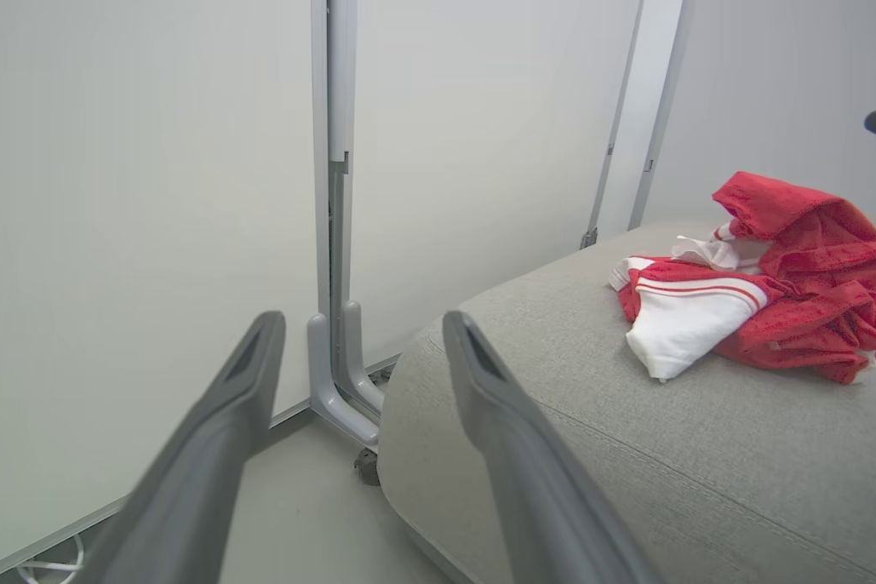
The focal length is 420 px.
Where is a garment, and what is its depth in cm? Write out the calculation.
Location: (798, 249)
Endpoints: (756, 366), (759, 176)
Size in the image = √((759 − 756)² + (366 − 176)²) = 190 px
Physical size ≈ 16.3 cm
Distance from the camera = focal length × physical size ÷ size in the image = 420 × 16.3 ÷ 190 = 36.0 cm
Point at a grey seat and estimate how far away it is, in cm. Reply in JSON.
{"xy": [753, 465], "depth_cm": 27.1}
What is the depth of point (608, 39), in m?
1.122
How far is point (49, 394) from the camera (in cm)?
45.7
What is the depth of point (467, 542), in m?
0.414
